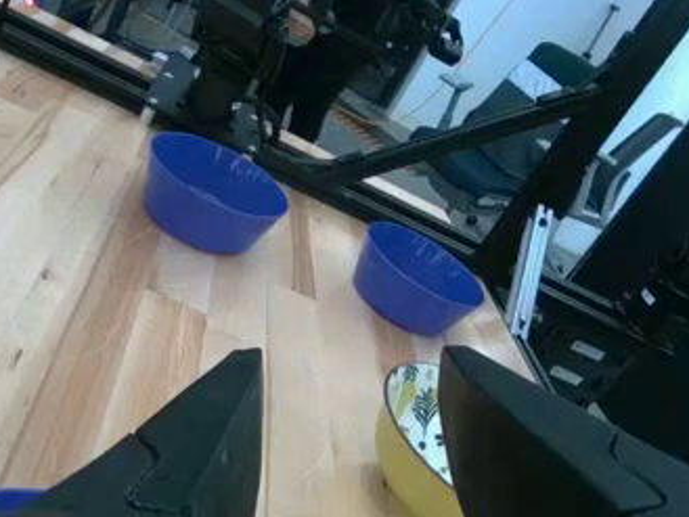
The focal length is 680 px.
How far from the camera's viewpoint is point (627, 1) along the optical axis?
4.111m

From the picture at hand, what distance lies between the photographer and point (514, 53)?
412.4 centimetres

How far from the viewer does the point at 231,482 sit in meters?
0.076

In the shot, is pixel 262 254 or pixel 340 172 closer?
pixel 262 254

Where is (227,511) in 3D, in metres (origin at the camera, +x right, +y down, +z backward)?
(-0.013, 0.028, -0.074)

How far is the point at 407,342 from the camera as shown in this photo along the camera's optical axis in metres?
0.568

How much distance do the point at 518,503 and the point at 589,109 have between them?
27.81 inches

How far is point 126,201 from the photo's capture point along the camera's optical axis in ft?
1.685

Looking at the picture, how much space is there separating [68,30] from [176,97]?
0.597 ft

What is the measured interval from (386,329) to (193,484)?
50.9cm

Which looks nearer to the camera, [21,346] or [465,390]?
[465,390]

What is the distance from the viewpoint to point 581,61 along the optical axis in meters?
3.050

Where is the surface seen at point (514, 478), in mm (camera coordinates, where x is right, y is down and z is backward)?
(20, 26, -81)

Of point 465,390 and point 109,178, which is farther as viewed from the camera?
point 109,178

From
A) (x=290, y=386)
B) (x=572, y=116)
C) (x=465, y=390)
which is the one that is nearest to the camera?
(x=465, y=390)

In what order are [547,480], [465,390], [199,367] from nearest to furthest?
[547,480] → [465,390] → [199,367]

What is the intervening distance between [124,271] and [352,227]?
33.2 centimetres

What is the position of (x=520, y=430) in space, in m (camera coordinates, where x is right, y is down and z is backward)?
(0.020, 0.020, -0.079)

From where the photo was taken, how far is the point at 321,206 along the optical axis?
72.8 centimetres

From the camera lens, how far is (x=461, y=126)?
0.723 metres

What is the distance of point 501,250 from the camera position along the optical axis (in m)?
0.787

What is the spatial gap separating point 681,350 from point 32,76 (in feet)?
2.688

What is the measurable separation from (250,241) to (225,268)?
31mm
